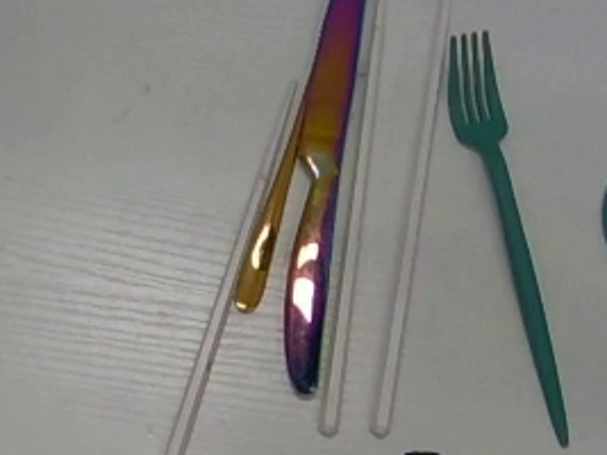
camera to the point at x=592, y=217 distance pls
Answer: About 0.397m from the camera.
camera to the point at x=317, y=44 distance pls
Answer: About 0.411m from the camera.
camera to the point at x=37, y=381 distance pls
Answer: About 0.349m from the camera.
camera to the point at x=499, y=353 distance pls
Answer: About 0.372m from the camera.
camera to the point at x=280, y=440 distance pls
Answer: About 0.350m from the camera.
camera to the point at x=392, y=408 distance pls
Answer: About 0.359m from the camera.
